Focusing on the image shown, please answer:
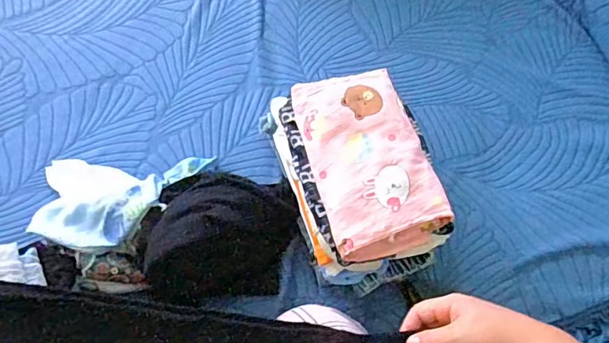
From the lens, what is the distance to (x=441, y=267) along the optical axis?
2.281 feet

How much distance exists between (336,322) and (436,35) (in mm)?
567

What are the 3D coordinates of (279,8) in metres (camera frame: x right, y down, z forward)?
(-0.045, -0.294, 0.908)

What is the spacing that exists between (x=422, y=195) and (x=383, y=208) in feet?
0.150

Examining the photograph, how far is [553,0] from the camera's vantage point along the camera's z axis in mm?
951

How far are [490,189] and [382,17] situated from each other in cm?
36.3

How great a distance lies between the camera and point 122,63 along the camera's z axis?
2.820 ft

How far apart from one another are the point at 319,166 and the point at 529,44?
547 mm

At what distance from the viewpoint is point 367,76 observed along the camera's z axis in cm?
65.5

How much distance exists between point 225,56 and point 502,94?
0.477 meters

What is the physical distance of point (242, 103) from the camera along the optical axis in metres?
0.827

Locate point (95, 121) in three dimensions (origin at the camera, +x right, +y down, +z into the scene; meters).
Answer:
(-0.340, -0.081, 0.821)

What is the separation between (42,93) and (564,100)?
876 millimetres

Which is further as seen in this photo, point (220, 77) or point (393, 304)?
point (220, 77)

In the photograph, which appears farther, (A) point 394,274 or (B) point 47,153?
(B) point 47,153

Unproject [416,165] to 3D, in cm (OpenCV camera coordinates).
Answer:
(12.8, -0.7, 57.6)

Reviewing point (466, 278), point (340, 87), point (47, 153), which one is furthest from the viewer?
point (47, 153)

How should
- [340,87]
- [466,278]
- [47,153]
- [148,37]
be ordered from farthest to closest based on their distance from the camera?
[148,37] → [47,153] → [466,278] → [340,87]

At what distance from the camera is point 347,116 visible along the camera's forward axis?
0.612m

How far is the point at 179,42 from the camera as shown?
878 mm

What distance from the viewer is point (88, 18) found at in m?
0.902

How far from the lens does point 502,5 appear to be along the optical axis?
0.960 meters

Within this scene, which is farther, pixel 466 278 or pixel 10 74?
pixel 10 74
